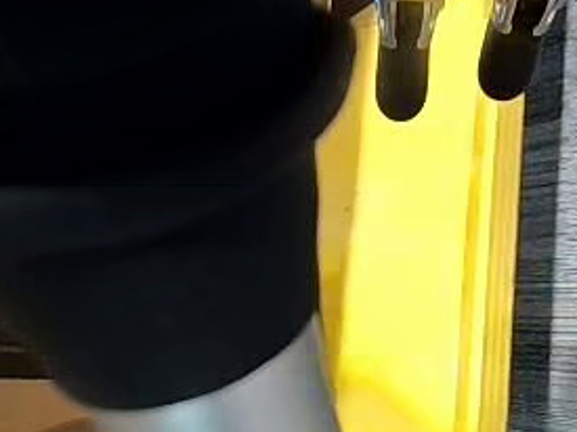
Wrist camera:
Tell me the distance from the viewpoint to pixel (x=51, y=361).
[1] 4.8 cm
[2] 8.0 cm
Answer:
2
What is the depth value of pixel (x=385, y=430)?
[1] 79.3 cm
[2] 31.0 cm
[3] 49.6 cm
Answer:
3
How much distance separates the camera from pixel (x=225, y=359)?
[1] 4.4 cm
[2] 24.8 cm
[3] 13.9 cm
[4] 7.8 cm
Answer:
4
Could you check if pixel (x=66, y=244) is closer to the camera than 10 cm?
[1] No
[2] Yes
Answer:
2
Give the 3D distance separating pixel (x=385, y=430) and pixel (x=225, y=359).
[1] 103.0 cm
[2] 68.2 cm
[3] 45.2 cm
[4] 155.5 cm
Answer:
3
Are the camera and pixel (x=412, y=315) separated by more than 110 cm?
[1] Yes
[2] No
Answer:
2
